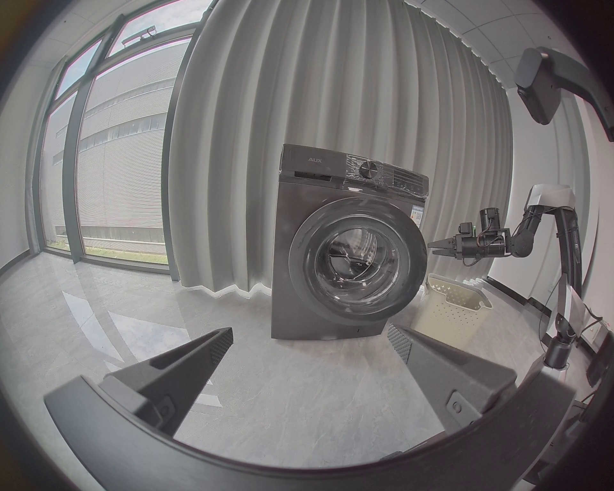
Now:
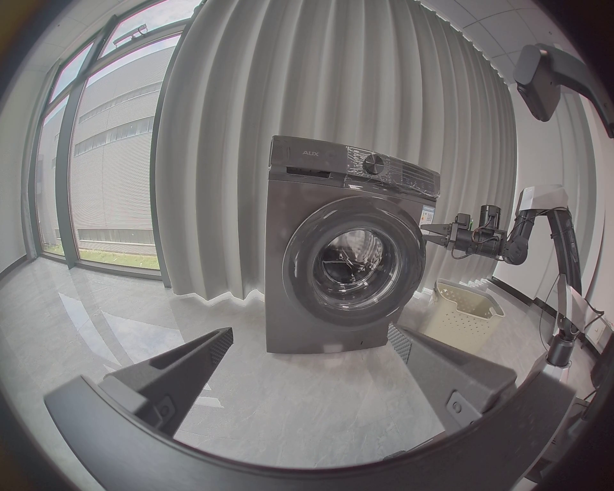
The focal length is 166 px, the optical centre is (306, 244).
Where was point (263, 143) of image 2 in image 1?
[271, 145]
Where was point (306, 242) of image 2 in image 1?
[310, 236]
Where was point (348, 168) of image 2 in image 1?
[347, 173]
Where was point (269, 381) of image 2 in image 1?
[273, 364]
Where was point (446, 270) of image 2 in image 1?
[441, 267]
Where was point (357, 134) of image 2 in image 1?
[356, 139]
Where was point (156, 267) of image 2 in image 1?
[164, 261]
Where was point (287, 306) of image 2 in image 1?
[291, 294]
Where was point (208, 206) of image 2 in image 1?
[218, 204]
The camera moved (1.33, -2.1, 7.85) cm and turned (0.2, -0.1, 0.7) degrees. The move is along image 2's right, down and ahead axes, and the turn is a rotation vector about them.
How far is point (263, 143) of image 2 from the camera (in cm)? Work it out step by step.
Same point in image 1: (271, 145)
Lens distortion: too large to triangulate
Depth by eye ≈ 74.4 cm
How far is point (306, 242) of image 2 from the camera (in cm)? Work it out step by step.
Same point in image 1: (310, 236)
Lens distortion: small
With the camera's turn undone = (310, 236) rotated by (-0.2, 0.1, -0.7) degrees = (310, 237)
Parallax in y = 237 - 242 = -5 px, too small to triangulate
Depth by eye ≈ 48.9 cm
